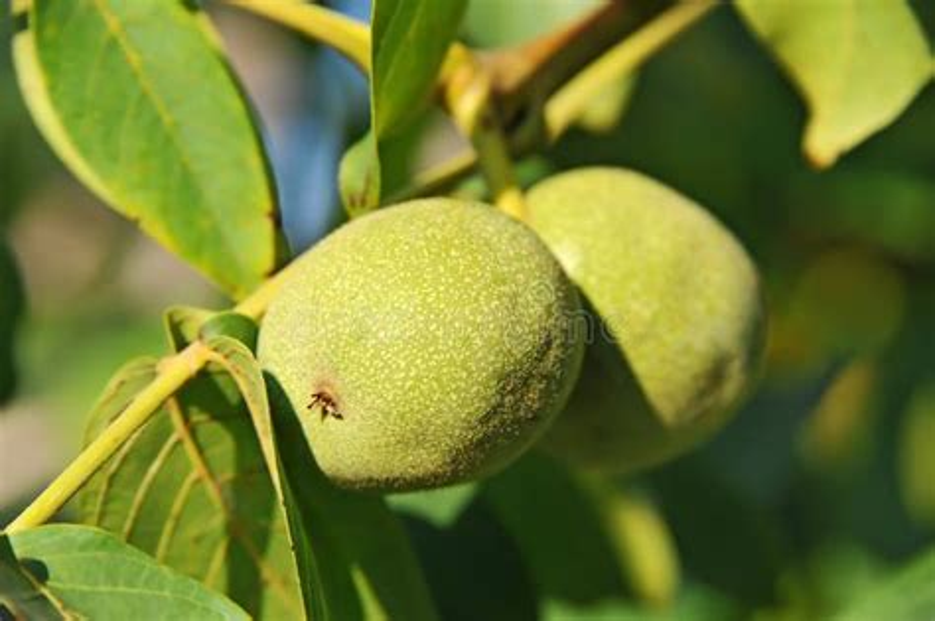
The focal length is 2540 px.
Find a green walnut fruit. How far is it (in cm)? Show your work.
Position in the image: (425, 345)
Endpoints: (287, 393), (575, 290)
Apparent size = sqrt((575 - 287)**2 + (393 - 290)**2) = 306 px
Real size ~ 4.3 cm
Depth = focal length * real size / apparent size = 2540 * 4.3 / 306 = 35.7 cm
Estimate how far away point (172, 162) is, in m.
0.40
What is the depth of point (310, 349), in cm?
35.7
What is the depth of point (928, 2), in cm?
46.3
